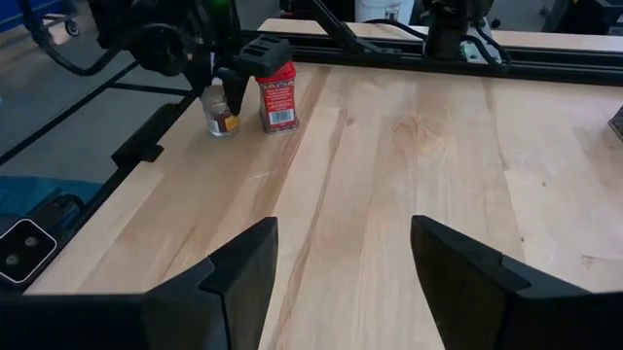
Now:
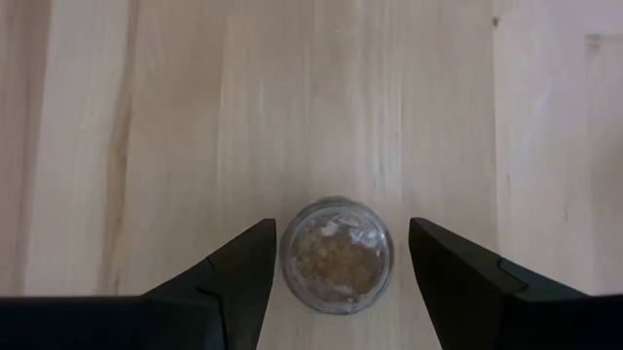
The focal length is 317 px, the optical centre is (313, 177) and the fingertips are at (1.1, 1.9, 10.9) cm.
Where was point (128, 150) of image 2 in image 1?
[303, 273]
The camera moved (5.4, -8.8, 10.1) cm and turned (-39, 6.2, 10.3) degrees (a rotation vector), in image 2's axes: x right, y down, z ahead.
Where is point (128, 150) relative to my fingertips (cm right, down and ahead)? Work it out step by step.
Same point in image 1: (303, 273)
Lens distortion: small
With the camera's turn undone = (303, 273) rotated by (39, -6.2, -10.3) degrees = (264, 53)
Shift in x = 264 - 128 = 136 px
Pixels from centre = 264 - 313 = -49 px
Depth = (focal length × move right - pixels from centre × move ahead) / shift = (317 × 5.4 - (-49) × 10.1) / 136 = (1711.8 - (-494.9)) / 136 = 2206.7 / 136 = 16.2 cm
Right of the camera = (x - centre x) × depth / focal length = (128 - 313) × 16.2 / 317 = -9.5 cm
Down from the camera = (y - centre y) × depth / focal length = (150 - 177) × 16.2 / 317 = -1.4 cm
Offset = (right, down, depth) - fingertips = (-9.5, -1.4, 16.2) - (1.1, 1.9, 10.9) = (-10.6, -3.3, 5.3) cm
Between the fingers? no
